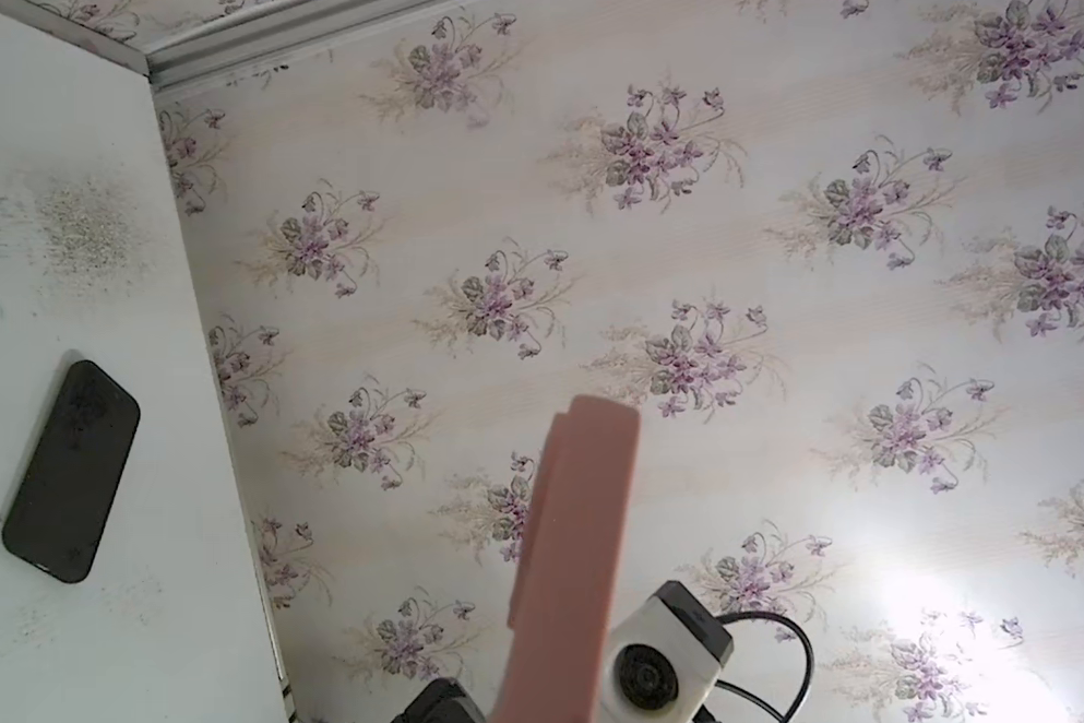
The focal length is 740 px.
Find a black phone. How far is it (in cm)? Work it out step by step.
Pixel: (52, 530)
Edge pixels: (38, 567), (114, 381)
Apparent span = √((114 − 38)² + (567 − 381)²) = 201 px
Actual span ≈ 14.8 cm
Depth = focal length × actual span ÷ apparent span = 740 × 14.8 ÷ 201 = 54.5 cm
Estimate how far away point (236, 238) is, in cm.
84.8
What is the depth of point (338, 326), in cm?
84.1
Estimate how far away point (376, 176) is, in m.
0.817
